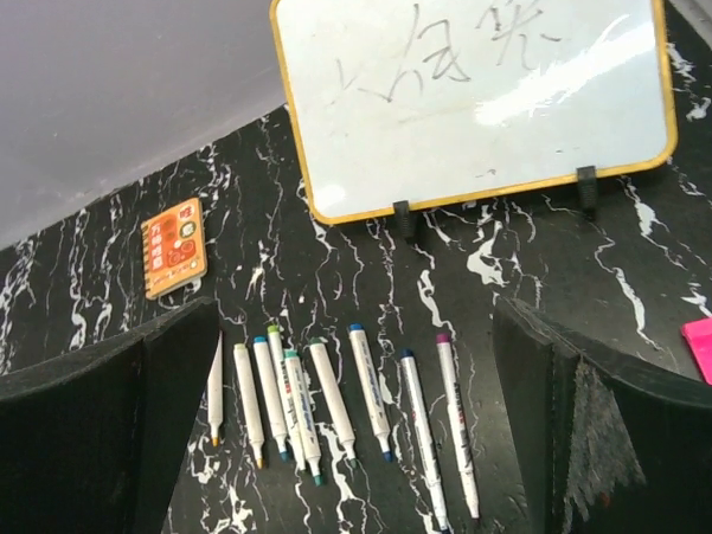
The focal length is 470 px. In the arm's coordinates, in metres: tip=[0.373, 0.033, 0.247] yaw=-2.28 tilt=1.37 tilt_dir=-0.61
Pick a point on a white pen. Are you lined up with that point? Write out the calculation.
White pen: pixel (433, 480)
Going straight down, the gripper lands at: (493, 406)
Error right in the picture ≈ -0.046 m
Error up in the picture ≈ -0.048 m
Picture right, in the arm's axes = (cos(yaw), sin(yaw)) = (cos(-2.28), sin(-2.28)) = (-0.651, -0.759)
Picture up, in the arm's axes = (-sin(yaw), cos(yaw)) = (0.759, -0.651)
Move = error right · picture right + error up · picture up = -0.046 · (-0.651, -0.759) + (-0.048) · (0.759, -0.651) = (-0.006, 0.066) m
New position = tip + move = (0.373, 0.033) + (-0.006, 0.066) = (0.367, 0.099) m
Length of the move = √((-0.006)² + 0.066²) = 0.066 m
Lined up (within 0.02 m)? 0.066 ≥ 0.02, so no
